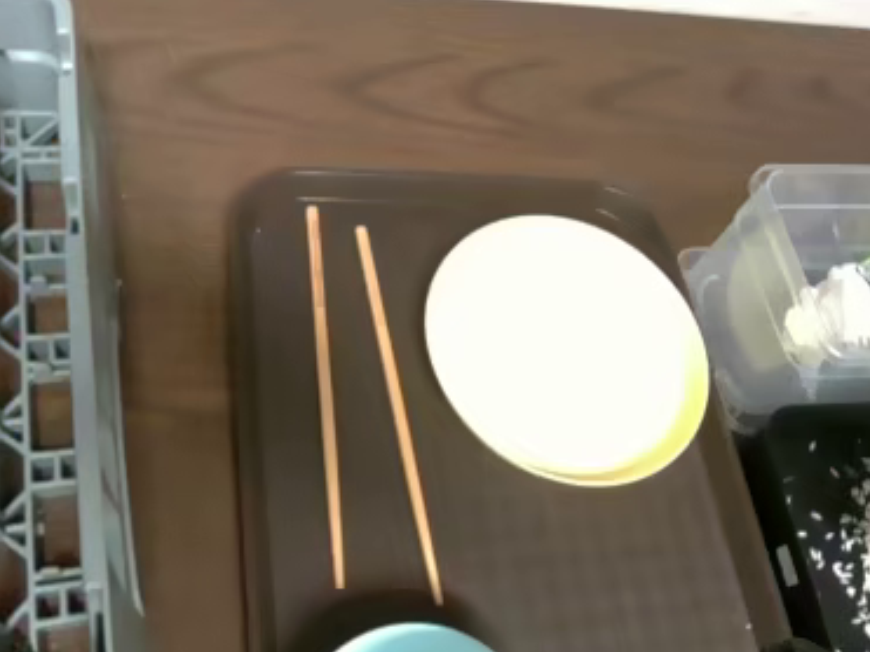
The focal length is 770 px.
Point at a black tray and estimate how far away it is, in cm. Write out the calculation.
Location: (610, 587)
Endpoints: (243, 504), (747, 497)
Size in the image = sqrt((747 - 243)^2 + (504 - 497)^2) = 504 px
Physical size: about 30.2 cm
Distance = focal length * physical size / size in the image = 770 * 30.2 / 504 = 46.1 cm
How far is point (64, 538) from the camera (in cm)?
37.7
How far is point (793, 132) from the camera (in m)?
0.623
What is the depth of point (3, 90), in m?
0.442
